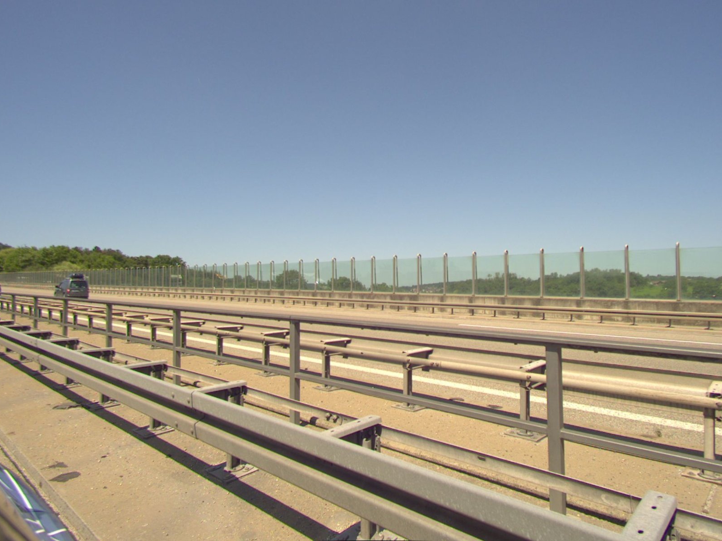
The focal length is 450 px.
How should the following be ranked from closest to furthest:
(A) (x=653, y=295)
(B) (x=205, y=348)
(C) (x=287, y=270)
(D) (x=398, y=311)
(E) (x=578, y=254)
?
(B) (x=205, y=348) → (A) (x=653, y=295) → (E) (x=578, y=254) → (D) (x=398, y=311) → (C) (x=287, y=270)

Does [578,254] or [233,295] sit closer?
[578,254]

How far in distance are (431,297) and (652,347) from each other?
1630 centimetres

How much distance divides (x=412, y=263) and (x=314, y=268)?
9.41 meters

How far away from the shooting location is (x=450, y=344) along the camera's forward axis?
472 inches

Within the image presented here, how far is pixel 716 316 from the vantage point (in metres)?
17.0

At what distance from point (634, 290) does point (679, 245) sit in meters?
2.63

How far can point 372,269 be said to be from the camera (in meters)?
31.2

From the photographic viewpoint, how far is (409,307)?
1080 inches

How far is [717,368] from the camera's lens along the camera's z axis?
8500 mm

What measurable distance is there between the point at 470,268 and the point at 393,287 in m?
5.78

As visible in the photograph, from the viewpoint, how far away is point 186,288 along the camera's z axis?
50.8 meters

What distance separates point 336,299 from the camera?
110 feet

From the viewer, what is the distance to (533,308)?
22043mm

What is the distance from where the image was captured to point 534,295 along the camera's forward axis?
23.4m

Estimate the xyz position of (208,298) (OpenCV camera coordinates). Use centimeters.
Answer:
(-1561, 281, 4682)

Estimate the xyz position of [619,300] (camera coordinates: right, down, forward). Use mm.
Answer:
(12056, 1330, 20542)

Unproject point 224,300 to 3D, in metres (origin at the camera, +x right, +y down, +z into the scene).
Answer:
(-12.94, 2.81, 43.07)

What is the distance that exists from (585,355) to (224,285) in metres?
39.8

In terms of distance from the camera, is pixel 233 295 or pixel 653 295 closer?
pixel 653 295

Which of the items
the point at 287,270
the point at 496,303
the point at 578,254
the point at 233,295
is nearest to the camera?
the point at 578,254

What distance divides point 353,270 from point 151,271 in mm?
35661

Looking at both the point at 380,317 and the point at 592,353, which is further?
the point at 380,317
